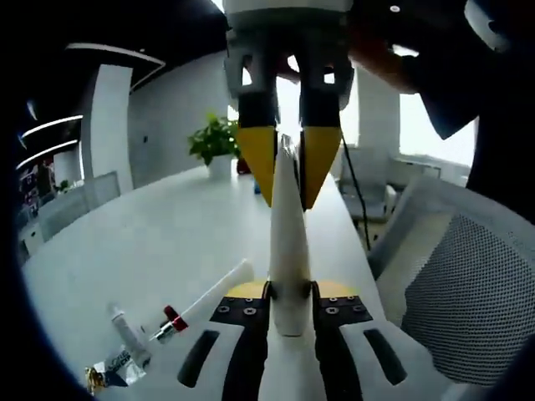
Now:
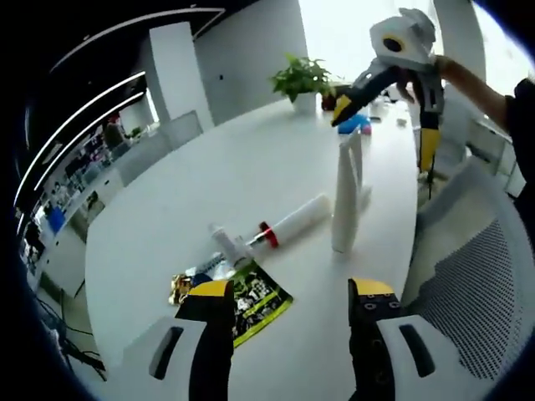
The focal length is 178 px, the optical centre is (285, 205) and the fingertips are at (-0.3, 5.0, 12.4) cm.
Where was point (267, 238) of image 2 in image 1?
[177, 329]
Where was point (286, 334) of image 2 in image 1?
out of view
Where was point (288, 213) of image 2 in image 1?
[203, 293]
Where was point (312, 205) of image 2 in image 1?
[233, 275]
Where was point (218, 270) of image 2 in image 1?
[129, 370]
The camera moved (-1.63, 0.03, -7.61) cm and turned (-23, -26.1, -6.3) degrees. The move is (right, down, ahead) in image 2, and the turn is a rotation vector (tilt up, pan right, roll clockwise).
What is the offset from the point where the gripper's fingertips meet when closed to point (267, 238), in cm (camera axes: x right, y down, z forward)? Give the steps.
Same point in image 1: (177, 329)
Lens distortion: too large to triangulate
Depth ~ 26.6 cm
Right of the camera = (x - centre x) * depth / focal length = (267 - 285) * 26.6 / 178 = -2.7 cm
Down from the camera = (y - centre y) * depth / focal length = (238 - 205) * 26.6 / 178 = 4.9 cm
From the fingertips = (right, down, depth) - fingertips = (-2.7, 4.9, 26.6) - (-0.3, 5.0, 12.4) = (-2.4, -0.1, 14.2) cm
Between the fingers? no
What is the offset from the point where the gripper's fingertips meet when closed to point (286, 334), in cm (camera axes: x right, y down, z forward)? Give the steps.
Same point in image 1: out of view, so can't triangulate
Depth ~ 17.9 cm
Right of the camera ~ 0.1 cm
Down from the camera ~ 16.2 cm
From the fingertips = (right, down, depth) - fingertips = (0.1, 16.2, 17.9) - (-0.3, 5.0, 12.4) = (0.4, 11.2, 5.5) cm
Between the fingers? no
